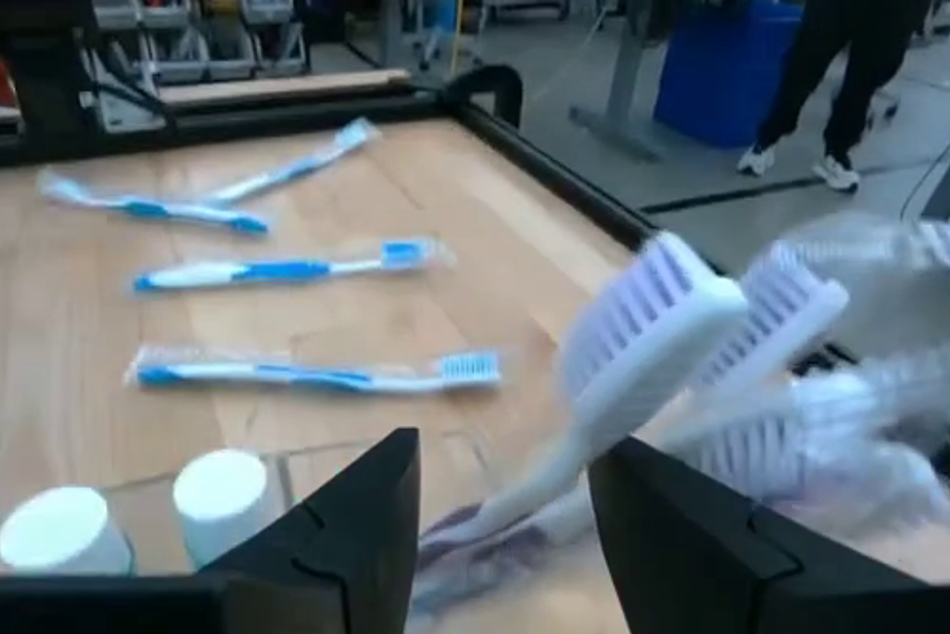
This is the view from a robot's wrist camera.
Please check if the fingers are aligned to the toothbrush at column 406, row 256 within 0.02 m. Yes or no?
no
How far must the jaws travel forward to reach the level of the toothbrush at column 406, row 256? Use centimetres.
31.3 cm
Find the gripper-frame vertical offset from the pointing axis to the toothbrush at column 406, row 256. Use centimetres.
down 3.4 cm
